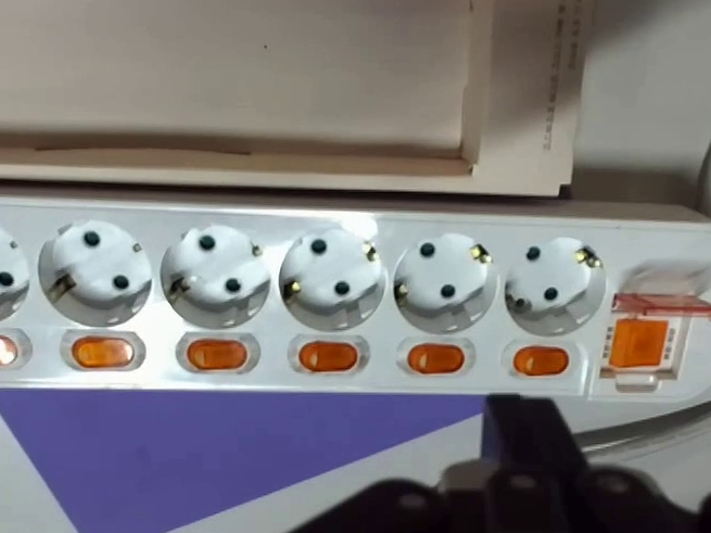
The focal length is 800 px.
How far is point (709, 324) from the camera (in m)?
0.314
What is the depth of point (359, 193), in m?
0.303
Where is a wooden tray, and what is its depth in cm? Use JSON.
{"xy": [528, 74], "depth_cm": 28.0}
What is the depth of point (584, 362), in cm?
31.9
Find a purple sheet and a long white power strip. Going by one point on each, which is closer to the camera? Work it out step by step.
Purple sheet: pixel (202, 454), depth ≈ 36.1 cm
Long white power strip: pixel (275, 320), depth ≈ 29.7 cm
Compare the depths: 29.7 < 36.1
Answer: long white power strip
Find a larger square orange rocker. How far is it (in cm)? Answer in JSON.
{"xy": [637, 344], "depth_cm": 31.7}
